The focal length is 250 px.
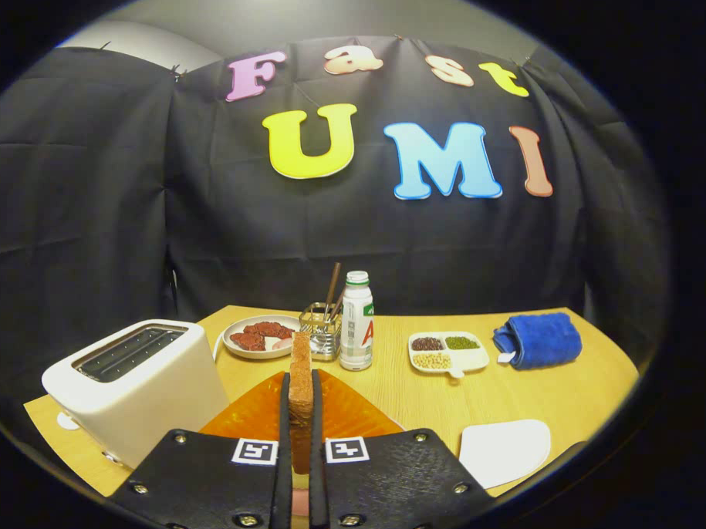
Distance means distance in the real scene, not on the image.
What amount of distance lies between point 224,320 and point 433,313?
0.66 meters

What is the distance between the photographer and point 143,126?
599 mm

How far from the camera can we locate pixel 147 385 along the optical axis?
0.14 metres

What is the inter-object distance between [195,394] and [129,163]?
0.96 meters

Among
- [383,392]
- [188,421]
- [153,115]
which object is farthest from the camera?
[153,115]

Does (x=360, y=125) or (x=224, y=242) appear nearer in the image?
(x=360, y=125)

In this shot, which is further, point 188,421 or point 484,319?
point 484,319

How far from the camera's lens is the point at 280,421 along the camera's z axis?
7.8 cm

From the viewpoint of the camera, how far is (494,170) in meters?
0.70

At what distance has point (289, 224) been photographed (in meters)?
0.77

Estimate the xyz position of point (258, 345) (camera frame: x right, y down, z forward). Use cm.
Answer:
(-19.6, 20.2, 48.9)

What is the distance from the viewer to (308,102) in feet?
2.33

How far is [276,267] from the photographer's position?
0.80m

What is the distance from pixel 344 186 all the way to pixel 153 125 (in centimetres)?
87.6

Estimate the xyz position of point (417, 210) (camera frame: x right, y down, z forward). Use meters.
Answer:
(0.204, -0.187, 0.749)

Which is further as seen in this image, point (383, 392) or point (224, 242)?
point (224, 242)

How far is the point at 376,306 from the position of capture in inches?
31.69

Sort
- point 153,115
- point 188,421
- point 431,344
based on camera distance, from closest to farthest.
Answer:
point 188,421 < point 431,344 < point 153,115

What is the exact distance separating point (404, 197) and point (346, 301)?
47.7cm

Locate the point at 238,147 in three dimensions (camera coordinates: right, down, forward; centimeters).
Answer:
(-38.0, -48.5, 74.0)

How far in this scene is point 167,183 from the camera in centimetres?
76.5

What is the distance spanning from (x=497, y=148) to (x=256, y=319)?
100.1 centimetres

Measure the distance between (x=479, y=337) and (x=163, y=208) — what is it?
3.910 feet
